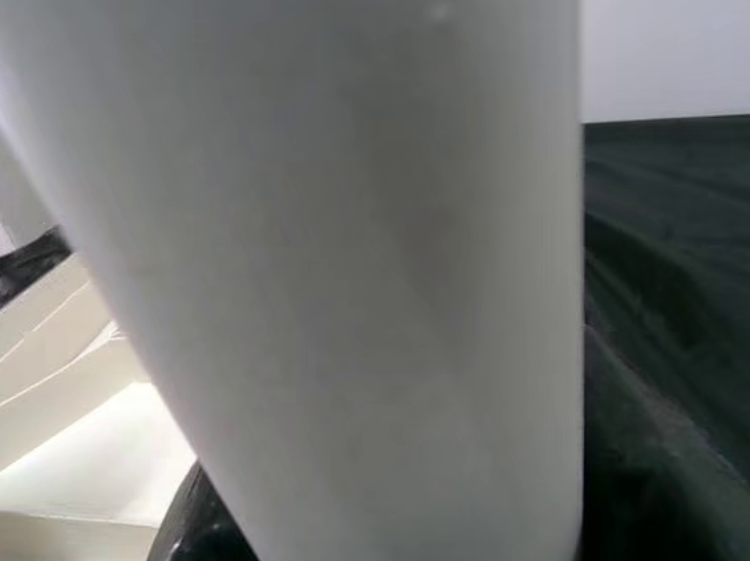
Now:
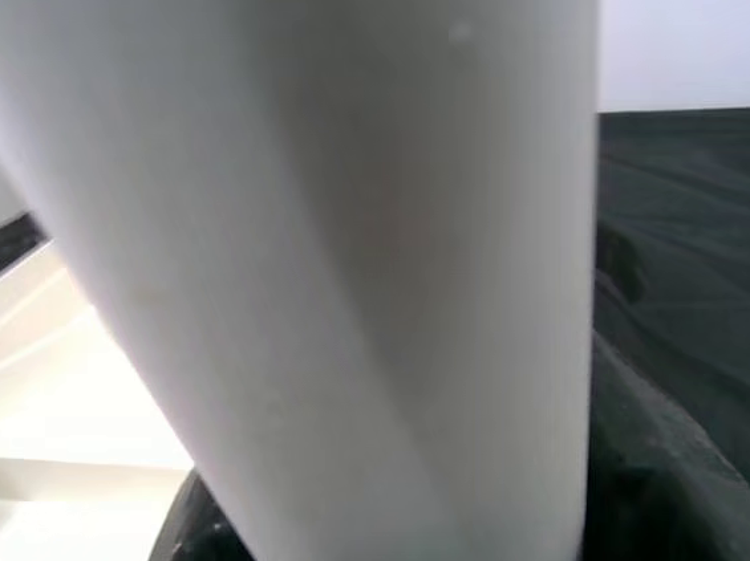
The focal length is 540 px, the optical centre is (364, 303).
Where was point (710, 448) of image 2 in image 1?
on the gripper
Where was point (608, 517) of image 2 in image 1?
on the gripper
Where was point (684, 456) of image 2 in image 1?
on the gripper
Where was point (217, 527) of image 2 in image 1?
on the gripper
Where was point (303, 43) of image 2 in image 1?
out of view
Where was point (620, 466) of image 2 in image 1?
on the gripper
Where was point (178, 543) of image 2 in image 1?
on the gripper
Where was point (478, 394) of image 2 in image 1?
out of view
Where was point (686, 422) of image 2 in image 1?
on the gripper
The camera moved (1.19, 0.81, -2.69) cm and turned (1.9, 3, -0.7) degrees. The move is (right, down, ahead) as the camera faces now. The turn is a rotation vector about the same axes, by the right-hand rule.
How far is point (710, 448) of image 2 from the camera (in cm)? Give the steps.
Match in image 1: it moves with the camera, so can't triangulate
Depth by eye ≈ 6.2 cm
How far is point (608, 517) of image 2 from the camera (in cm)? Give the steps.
Match in image 1: it moves with the camera, so can't triangulate
Depth by eye ≈ 6.1 cm
